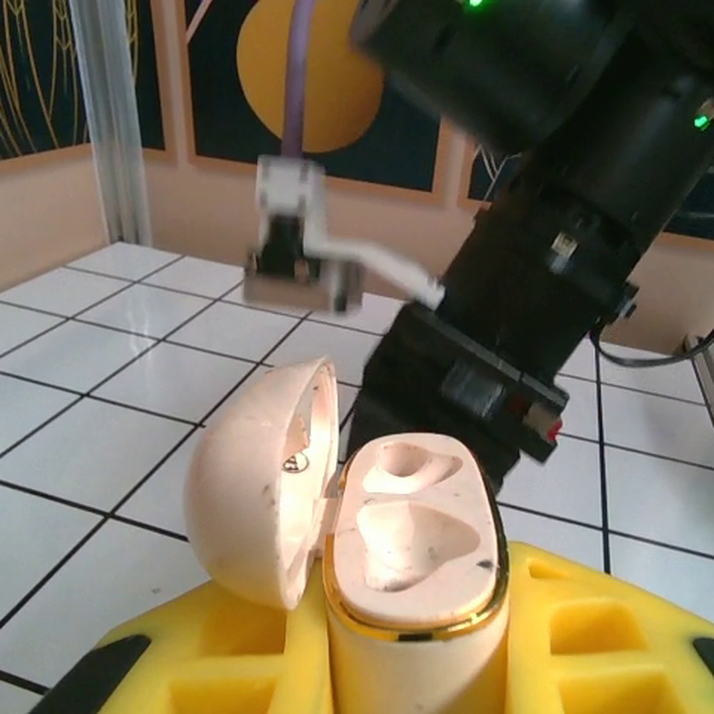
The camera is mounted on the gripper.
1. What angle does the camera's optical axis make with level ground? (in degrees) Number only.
30
